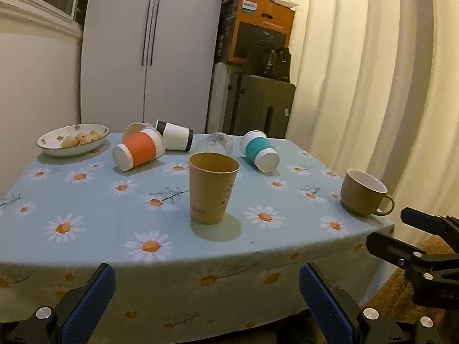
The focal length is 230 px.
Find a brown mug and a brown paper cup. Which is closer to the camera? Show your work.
Brown mug: pixel (363, 194), depth ≈ 37.4 cm
Brown paper cup: pixel (212, 172), depth ≈ 28.0 cm
Comparison: 28.0 < 37.4
Closer to the camera: brown paper cup
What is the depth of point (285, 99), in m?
1.330
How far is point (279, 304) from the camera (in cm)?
40.2
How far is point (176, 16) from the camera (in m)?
1.277
